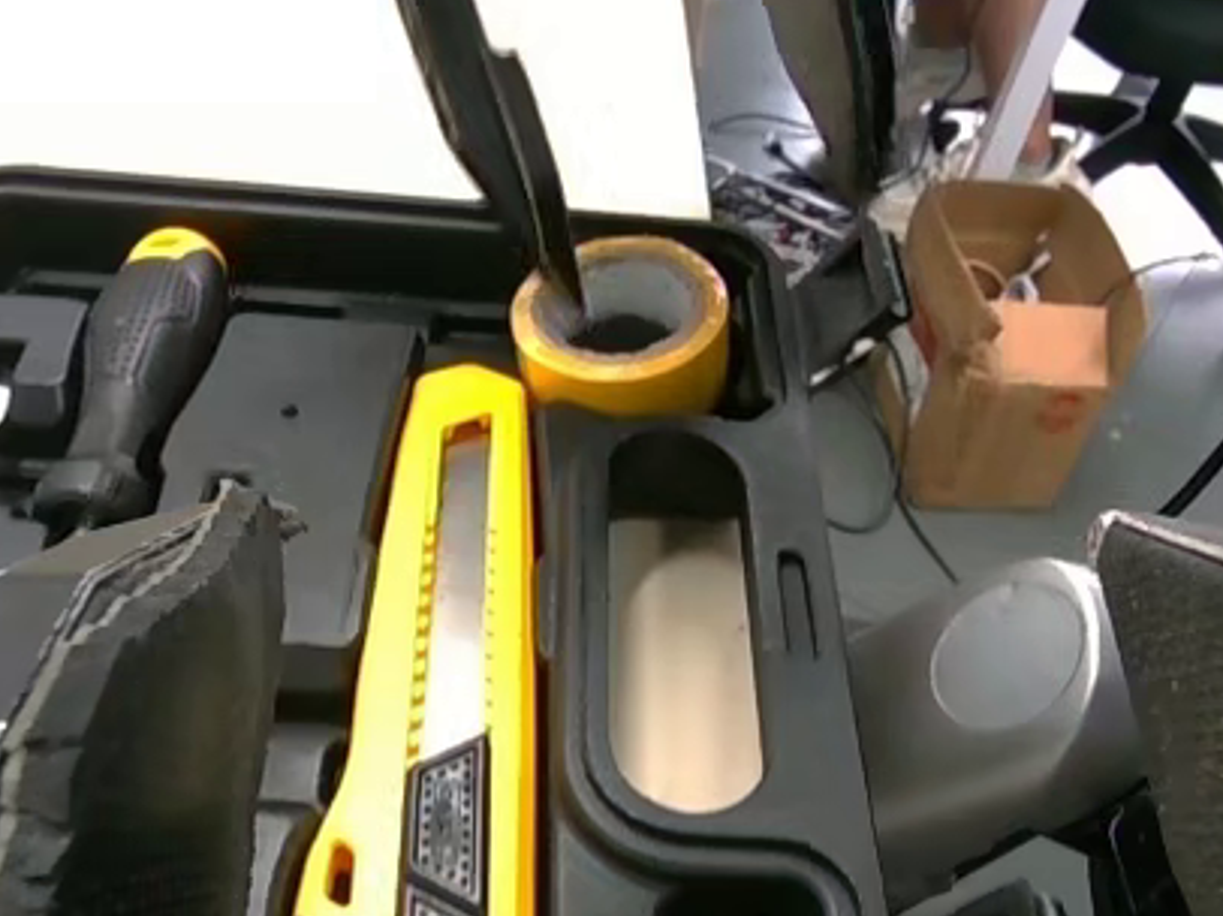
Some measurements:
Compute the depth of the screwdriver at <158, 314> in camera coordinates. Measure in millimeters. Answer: I'd say 242 mm.
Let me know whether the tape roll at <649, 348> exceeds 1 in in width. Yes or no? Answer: Yes
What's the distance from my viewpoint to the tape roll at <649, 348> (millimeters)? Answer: I'd say 242 mm.
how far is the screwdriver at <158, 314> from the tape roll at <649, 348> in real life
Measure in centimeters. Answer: approx 10.1 cm
